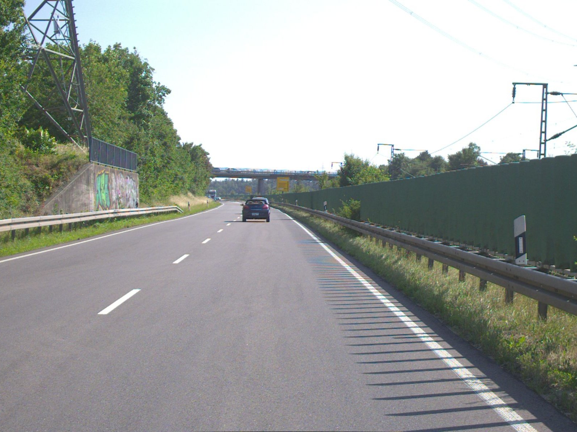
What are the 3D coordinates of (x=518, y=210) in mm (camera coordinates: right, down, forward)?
(3001, -68, 16140)

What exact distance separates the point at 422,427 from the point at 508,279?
682 centimetres

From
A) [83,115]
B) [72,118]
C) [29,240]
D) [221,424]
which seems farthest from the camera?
[72,118]

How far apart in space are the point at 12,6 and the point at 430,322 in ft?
118

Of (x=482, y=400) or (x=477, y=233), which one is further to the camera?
(x=477, y=233)

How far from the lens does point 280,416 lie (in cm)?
864

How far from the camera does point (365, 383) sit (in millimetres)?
10366

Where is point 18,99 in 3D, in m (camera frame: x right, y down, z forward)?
(-10.21, -4.38, 46.75)

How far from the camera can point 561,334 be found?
13.0 meters

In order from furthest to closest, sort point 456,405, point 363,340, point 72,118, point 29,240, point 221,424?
point 72,118
point 29,240
point 363,340
point 456,405
point 221,424

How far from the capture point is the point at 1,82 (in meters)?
45.2

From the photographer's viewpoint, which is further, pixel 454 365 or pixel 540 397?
pixel 454 365

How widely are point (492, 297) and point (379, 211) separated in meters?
21.6

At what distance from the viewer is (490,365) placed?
11483mm

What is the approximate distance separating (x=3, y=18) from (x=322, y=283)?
3084cm

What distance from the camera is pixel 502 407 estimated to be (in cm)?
916

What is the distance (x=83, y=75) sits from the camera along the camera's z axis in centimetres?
6399

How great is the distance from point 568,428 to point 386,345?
447 centimetres

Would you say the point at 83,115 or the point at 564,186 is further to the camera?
the point at 83,115

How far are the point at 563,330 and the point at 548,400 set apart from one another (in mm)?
3520

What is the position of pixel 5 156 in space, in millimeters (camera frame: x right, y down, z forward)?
(-10552, -2222, 46141)

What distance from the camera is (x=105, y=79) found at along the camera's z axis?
216 feet

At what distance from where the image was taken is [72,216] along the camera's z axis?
4064cm
